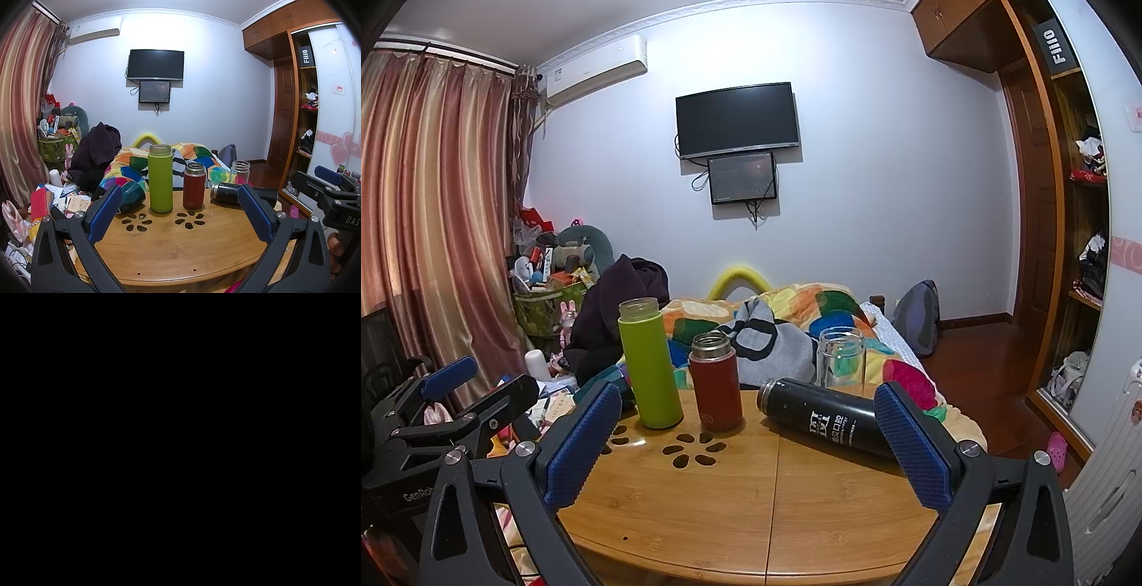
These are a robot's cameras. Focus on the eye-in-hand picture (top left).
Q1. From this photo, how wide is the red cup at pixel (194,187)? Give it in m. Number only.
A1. 0.061

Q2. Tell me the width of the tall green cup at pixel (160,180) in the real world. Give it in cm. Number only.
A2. 6.0

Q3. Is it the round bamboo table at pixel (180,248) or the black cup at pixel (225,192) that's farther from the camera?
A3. black cup

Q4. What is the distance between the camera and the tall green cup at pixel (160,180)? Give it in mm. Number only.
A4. 330

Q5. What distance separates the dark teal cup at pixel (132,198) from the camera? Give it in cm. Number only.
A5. 33.1

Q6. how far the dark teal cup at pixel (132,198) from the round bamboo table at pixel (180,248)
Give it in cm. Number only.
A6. 18.0

